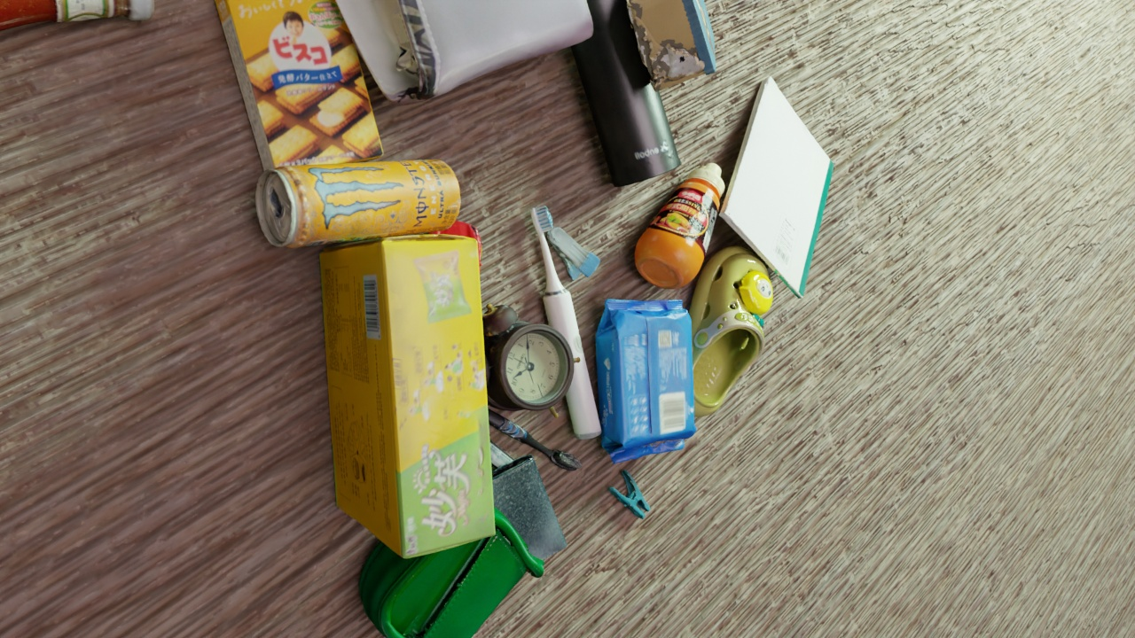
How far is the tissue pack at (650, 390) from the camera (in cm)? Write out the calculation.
Opposite edges: (641, 300), (647, 455)
Real span across the view ≈ 15.1 cm
Span in pixels = √((647 − 641)² + (455 − 300)²) = 155 px
Focal length ≈ 810 px
Depth = focal length × real span / span in pixels = 810 × 15.1 / 155 = 78.9 cm
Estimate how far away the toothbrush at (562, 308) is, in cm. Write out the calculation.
Opposite edges: (536, 208), (589, 439)
Real span across the view ≈ 22.0 cm
Span in pixels = √((589 − 536)² + (439 − 208)²) = 237 px
Depth = focal length × real span / span in pixels = 810 × 22.0 / 237 = 75.2 cm
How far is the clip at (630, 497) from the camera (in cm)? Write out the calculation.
Opposite edges: (609, 487), (643, 518)
Real span across the view ≈ 4.6 cm
Span in pixels = √((643 − 609)² + (518 − 487)²) = 46 px
Depth = focal length × real span / span in pixels = 810 × 4.6 / 46 = 81.0 cm
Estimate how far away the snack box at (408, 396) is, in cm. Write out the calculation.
Opposite edges: (397, 237), (418, 555)
Real span across the view ≈ 23.2 cm
Span in pixels = √((418 − 397)² + (555 − 237)²) = 319 px
Depth = focal length × real span / span in pixels = 810 × 23.2 / 319 = 58.9 cm
